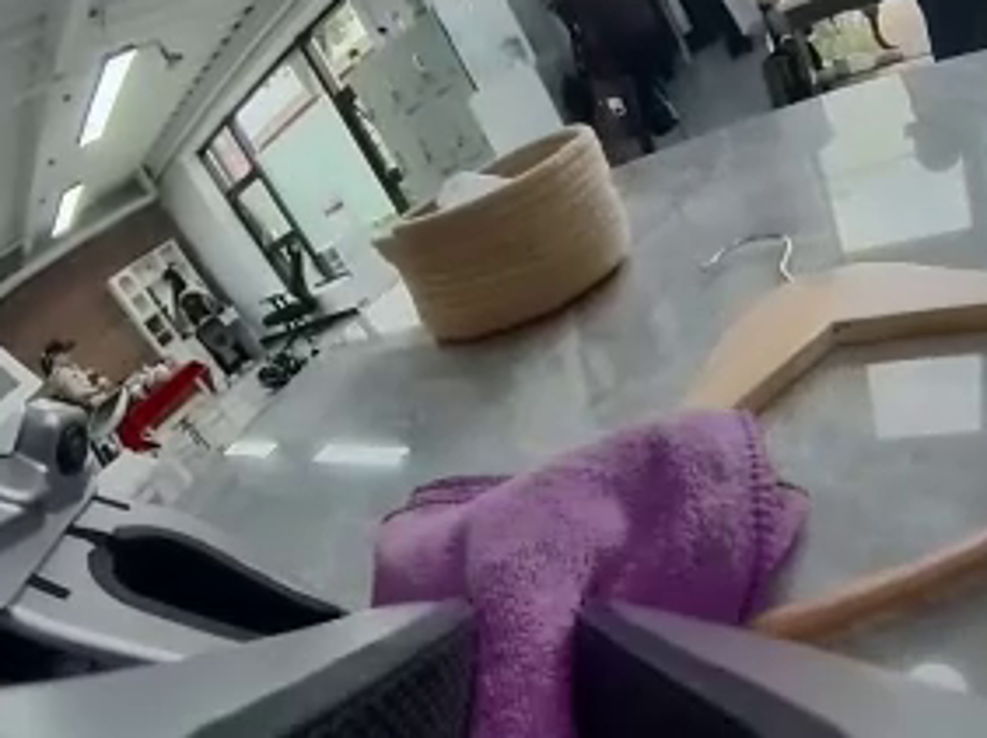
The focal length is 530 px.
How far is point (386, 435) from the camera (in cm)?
32.3
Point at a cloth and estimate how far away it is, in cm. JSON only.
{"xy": [568, 575], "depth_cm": 10.2}
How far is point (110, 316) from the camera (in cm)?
487.5
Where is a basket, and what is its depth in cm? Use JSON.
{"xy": [509, 239], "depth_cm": 31.7}
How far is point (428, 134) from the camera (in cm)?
327.4
